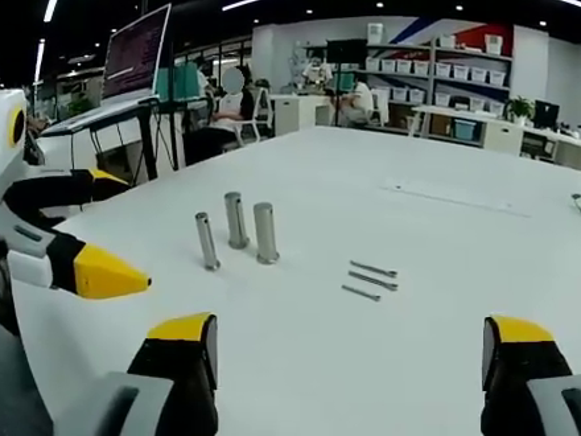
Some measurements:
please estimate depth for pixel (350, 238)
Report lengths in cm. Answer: 34 centimetres
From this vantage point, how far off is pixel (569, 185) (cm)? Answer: 50 centimetres
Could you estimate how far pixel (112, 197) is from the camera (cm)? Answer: 48 centimetres
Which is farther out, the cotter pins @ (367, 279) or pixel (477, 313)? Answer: The cotter pins @ (367, 279)
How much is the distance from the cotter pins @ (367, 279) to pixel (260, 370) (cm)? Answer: 14 centimetres
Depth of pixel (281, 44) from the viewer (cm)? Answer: 561 centimetres
